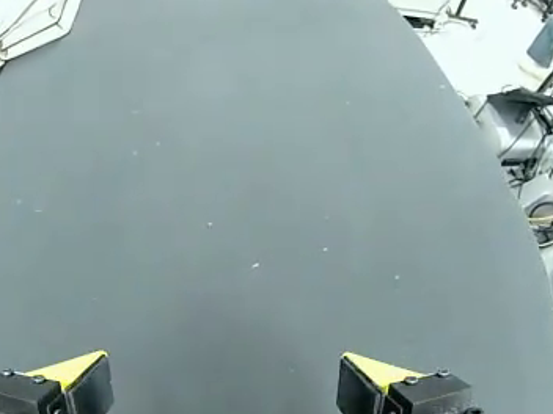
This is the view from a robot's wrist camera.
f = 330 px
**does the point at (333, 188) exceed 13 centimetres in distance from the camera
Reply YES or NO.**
YES

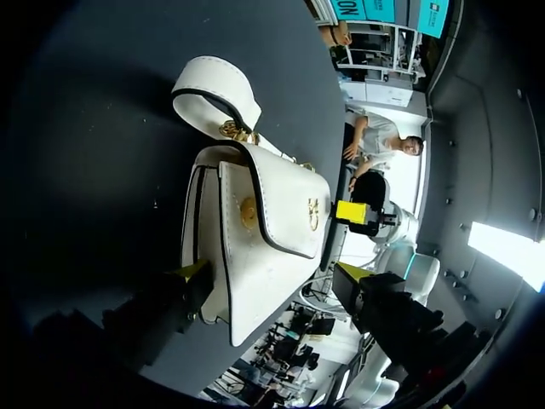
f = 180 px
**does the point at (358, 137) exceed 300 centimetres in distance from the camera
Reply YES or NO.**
NO

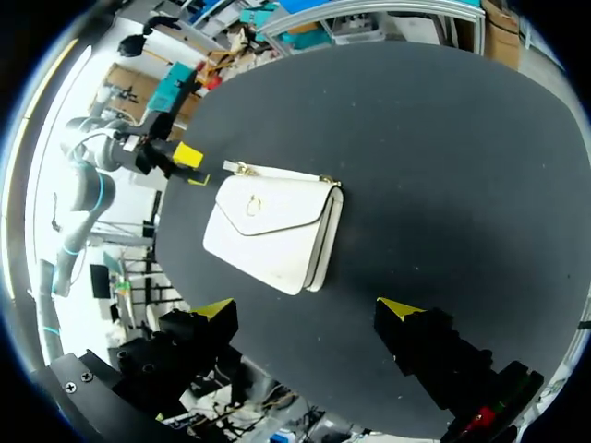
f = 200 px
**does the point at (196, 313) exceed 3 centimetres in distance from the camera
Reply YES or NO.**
YES

